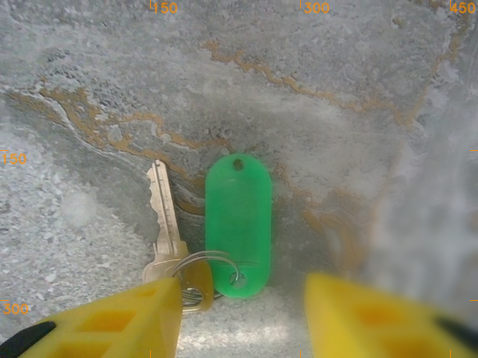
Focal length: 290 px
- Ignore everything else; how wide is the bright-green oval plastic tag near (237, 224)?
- The true width of the bright-green oval plastic tag near (237, 224) is 2.2 centimetres.
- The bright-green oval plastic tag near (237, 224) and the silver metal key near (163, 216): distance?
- The real-world distance between the bright-green oval plastic tag near (237, 224) and the silver metal key near (163, 216) is approximately 2.6 centimetres.
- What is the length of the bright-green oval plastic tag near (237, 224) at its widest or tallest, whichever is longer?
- At its longest, the bright-green oval plastic tag near (237, 224) measures roughly 4.8 centimetres.
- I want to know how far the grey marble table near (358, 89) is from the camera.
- Seen from the camera, the grey marble table near (358, 89) lies at a depth of 9.8 centimetres.
